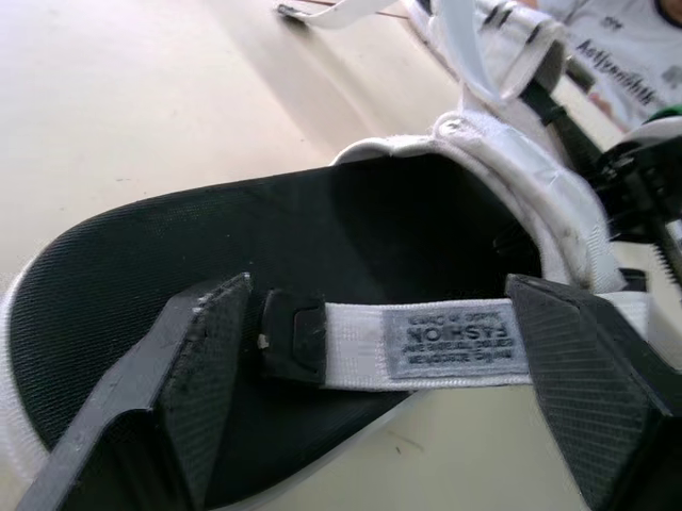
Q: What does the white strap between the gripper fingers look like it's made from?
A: It looks like woven fabric webbing.
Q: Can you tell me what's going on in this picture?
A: Black gripper fingers are around a white strap with a printed label on a black and white sandal, which rests on a pale surface.
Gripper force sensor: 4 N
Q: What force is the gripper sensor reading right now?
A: 4 N
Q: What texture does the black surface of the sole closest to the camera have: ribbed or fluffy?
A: Ribbed
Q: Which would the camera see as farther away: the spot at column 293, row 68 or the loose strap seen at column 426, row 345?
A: spot at column 293, row 68
